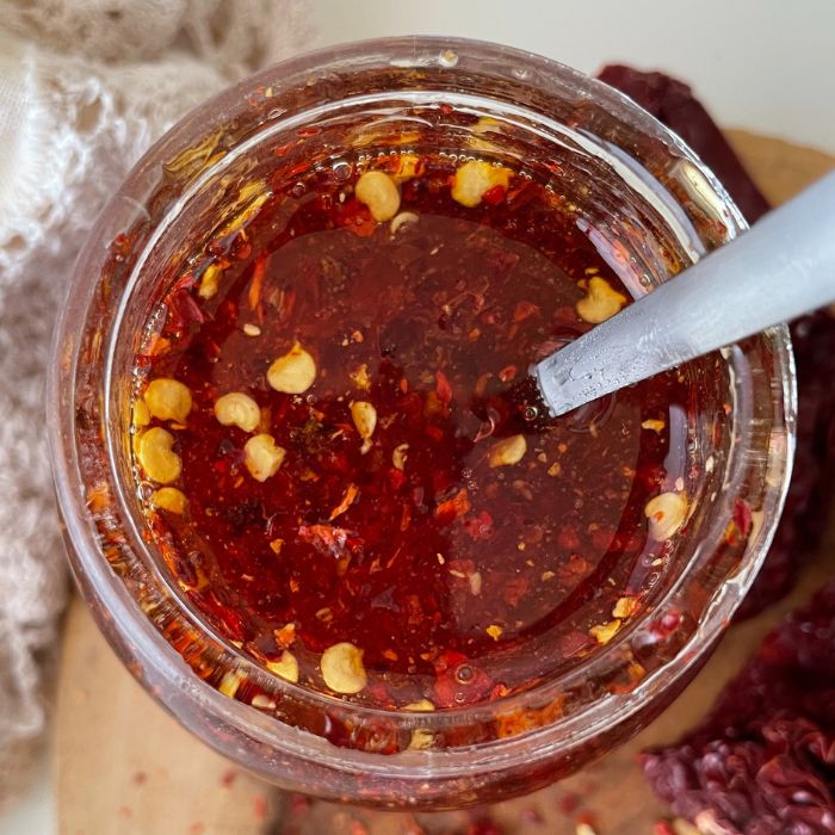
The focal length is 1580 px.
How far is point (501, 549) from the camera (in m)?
0.13
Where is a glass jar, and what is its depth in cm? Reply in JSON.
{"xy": [644, 252], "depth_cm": 14.0}
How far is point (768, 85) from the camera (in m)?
0.17
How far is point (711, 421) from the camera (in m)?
0.14
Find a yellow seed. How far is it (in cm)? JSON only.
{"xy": [477, 181], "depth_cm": 13.8}
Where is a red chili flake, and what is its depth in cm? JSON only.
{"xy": [257, 285], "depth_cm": 13.6}
